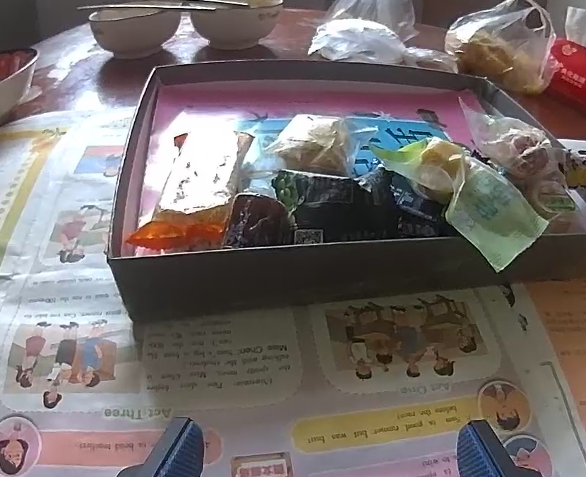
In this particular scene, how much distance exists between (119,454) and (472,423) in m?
0.13

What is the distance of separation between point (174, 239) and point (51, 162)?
0.16 m

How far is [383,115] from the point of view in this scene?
34.2 cm

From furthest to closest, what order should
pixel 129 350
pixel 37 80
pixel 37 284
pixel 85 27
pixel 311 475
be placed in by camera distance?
pixel 85 27, pixel 37 80, pixel 37 284, pixel 129 350, pixel 311 475

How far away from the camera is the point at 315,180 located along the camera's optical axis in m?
0.20

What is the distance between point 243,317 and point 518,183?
172 mm

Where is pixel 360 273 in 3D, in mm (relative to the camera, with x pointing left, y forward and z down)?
(-30, 192, 16)

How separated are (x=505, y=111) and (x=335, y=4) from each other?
0.981ft

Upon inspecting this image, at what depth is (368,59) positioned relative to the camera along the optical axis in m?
0.44

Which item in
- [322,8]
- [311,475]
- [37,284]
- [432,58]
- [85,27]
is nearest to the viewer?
[311,475]

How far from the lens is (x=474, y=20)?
0.50m

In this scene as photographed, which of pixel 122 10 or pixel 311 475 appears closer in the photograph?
pixel 311 475

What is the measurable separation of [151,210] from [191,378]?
0.10 m

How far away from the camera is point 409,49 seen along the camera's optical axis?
407 mm

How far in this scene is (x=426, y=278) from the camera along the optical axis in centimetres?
20.4

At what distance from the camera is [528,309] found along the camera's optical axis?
8.32 inches

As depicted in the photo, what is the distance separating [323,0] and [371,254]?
3.980 feet

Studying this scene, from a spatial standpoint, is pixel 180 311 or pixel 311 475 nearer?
pixel 311 475

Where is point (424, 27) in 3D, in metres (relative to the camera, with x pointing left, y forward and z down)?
(-0.227, 0.710, -0.395)

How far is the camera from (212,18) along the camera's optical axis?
44.5 cm

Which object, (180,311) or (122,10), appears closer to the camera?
(180,311)

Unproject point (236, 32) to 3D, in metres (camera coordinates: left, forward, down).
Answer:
(0.069, 0.464, -0.239)

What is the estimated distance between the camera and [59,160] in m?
0.28
